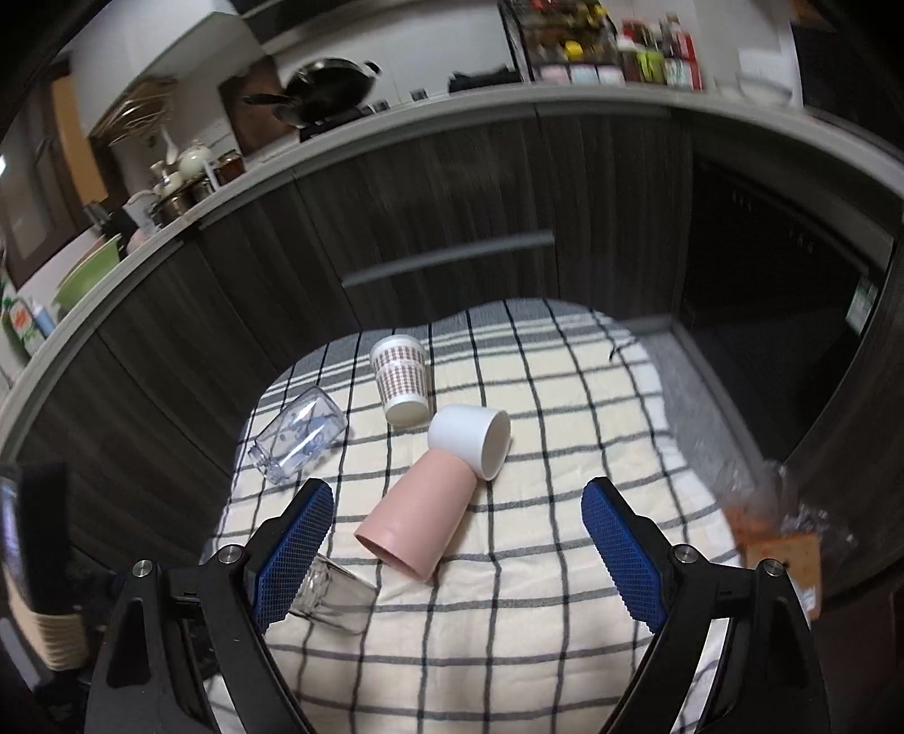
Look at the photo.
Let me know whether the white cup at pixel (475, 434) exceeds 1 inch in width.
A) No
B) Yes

B

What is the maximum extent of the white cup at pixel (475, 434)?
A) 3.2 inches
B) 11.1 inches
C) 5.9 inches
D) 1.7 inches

A

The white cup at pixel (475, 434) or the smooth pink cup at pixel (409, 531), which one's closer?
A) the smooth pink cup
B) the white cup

A

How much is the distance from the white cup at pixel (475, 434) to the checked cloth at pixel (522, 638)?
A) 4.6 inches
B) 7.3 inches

B

